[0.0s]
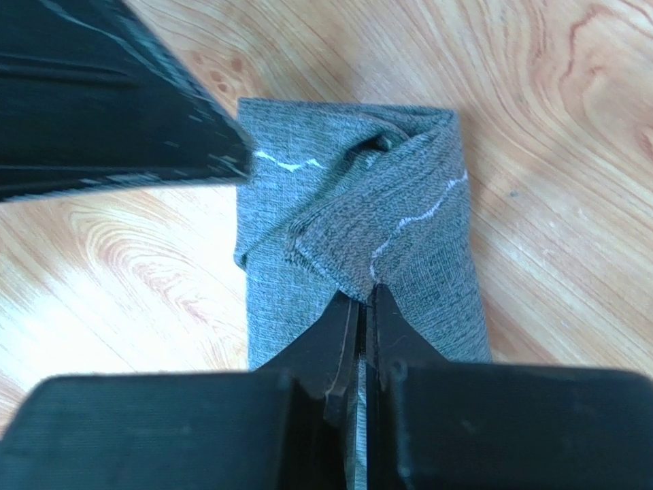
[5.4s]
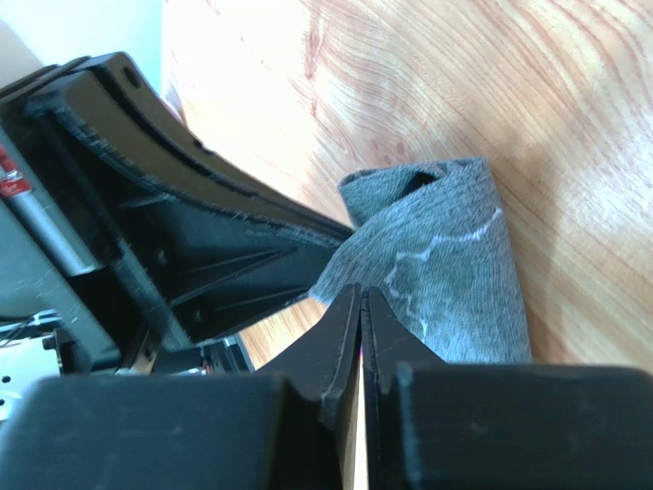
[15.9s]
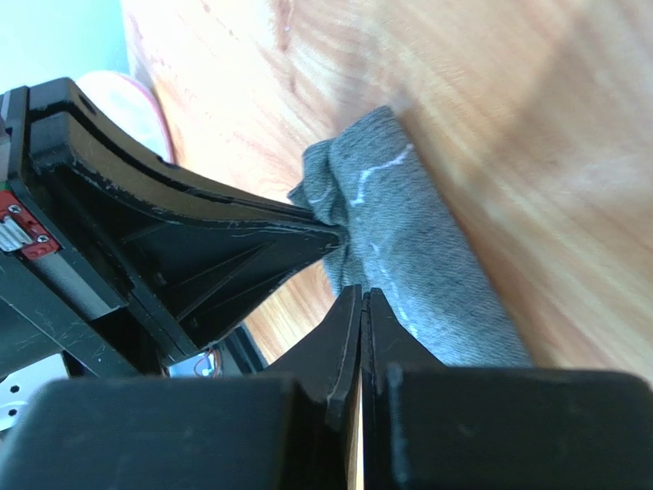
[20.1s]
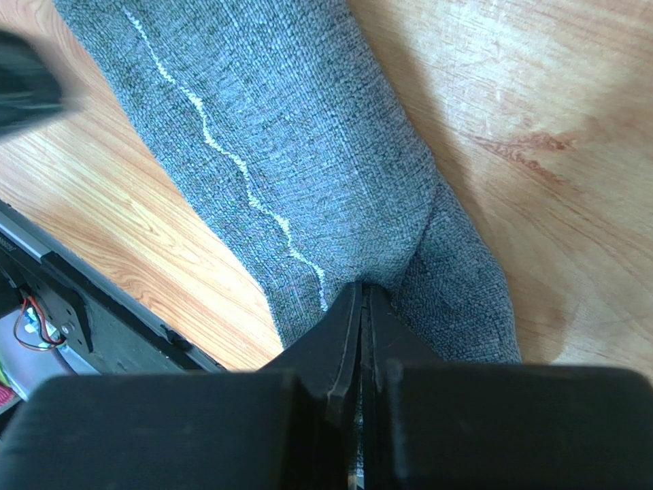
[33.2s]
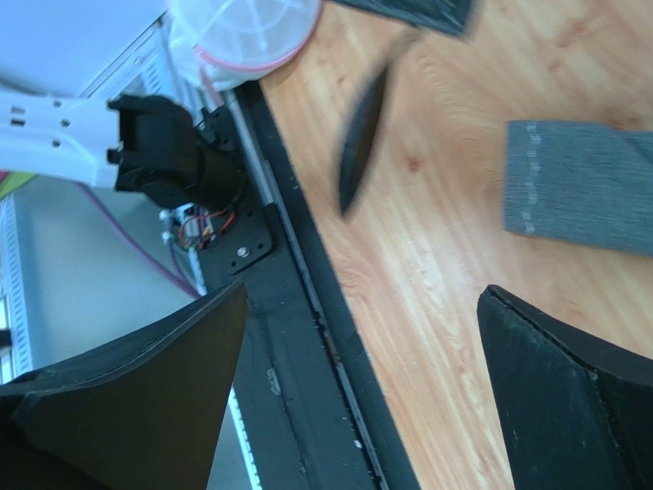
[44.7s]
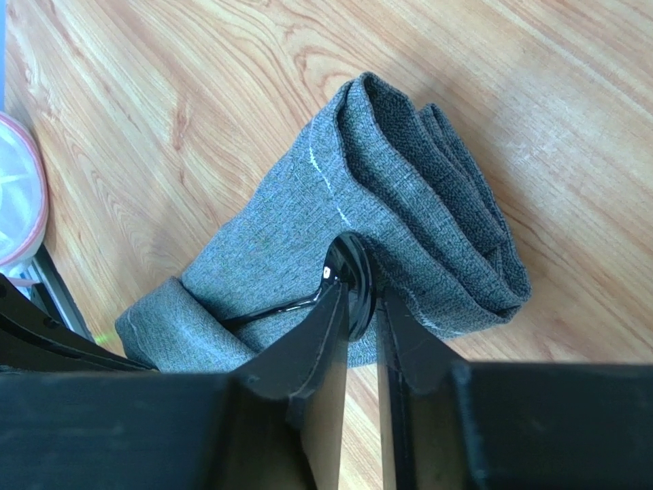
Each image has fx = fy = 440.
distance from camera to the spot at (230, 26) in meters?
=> Around 0.232m.
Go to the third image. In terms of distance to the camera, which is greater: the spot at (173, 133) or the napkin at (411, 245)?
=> The spot at (173, 133).
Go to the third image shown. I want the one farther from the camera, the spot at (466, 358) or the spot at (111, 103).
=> The spot at (111, 103).
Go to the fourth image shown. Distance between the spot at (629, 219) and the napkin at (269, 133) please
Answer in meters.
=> Around 0.099m.
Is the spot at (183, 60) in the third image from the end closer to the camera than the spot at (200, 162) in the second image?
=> Yes.
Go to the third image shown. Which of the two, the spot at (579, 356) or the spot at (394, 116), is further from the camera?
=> The spot at (394, 116).
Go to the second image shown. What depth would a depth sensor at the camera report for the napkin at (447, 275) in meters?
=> Around 0.138m.
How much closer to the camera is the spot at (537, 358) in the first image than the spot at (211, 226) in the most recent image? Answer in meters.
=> 0.102m.
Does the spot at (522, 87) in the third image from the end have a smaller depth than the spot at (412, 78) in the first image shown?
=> Yes.
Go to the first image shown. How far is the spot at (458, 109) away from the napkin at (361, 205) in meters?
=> Around 0.065m.
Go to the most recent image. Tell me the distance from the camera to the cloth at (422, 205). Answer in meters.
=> Around 0.133m.
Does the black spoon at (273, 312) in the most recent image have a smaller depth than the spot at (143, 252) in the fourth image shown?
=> Yes.
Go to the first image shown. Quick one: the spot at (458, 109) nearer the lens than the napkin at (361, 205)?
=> No.
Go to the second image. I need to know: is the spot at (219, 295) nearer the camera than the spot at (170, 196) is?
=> No.
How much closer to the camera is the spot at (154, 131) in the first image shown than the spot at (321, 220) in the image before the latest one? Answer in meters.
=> 0.344m.
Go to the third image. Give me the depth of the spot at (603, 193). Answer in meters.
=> Around 0.113m.
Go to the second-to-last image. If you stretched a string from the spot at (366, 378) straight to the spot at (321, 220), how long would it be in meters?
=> Around 0.159m.
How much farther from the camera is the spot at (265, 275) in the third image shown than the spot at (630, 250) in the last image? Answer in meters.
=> 0.072m.
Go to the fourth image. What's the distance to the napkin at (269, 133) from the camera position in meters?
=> Around 0.131m.
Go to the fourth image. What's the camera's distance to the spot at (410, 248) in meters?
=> Around 0.124m.
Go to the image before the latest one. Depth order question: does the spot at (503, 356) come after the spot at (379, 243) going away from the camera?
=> No.
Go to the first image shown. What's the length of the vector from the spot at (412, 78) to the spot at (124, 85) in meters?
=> Around 0.106m.
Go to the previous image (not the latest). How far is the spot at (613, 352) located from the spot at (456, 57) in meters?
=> Around 0.374m.
